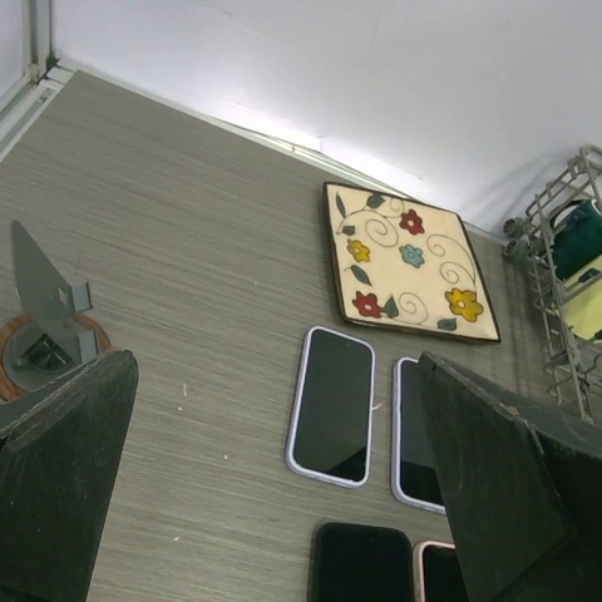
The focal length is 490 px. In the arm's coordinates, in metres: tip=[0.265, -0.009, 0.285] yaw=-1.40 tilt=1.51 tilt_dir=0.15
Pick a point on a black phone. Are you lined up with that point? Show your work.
Black phone: pixel (359, 563)
Going straight down, the gripper lands at: (150, 537)
Offset right in the image: about 0.166 m
Offset up in the image: about -0.009 m
Image right, in the arm's axes = (cos(yaw), sin(yaw)) = (cos(-1.40), sin(-1.40)) = (0.170, -0.985)
Image up, in the arm's axes = (-sin(yaw), cos(yaw)) = (0.985, 0.170)
Move = offset right * image right + offset up * image up = 0.166 * (0.170, -0.985) + (-0.009) * (0.985, 0.170) = (0.019, -0.165) m
Target = tip + move = (0.265, -0.009) + (0.019, -0.165) = (0.284, -0.174) m
Distance to move = sqrt(0.019^2 + (-0.165)^2) = 0.166 m
Lined up (within 0.02 m)? 0.166 >= 0.02, so no
